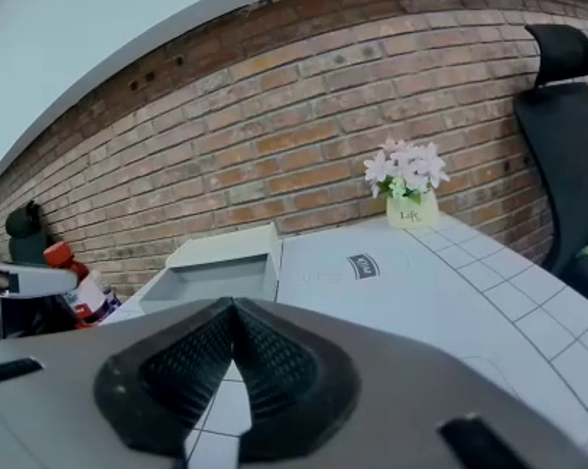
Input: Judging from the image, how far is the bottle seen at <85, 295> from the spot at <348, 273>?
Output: 41.3cm
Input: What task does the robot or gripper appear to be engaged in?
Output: The gripper appears to be positioned over a white table, possibly preparing to handle items on it.
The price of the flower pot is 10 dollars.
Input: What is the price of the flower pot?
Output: 10 dollars
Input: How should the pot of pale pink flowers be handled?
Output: It should be held gently by the pot rather than by the petals, and kept upright.
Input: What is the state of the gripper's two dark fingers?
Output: Closed, with tips together
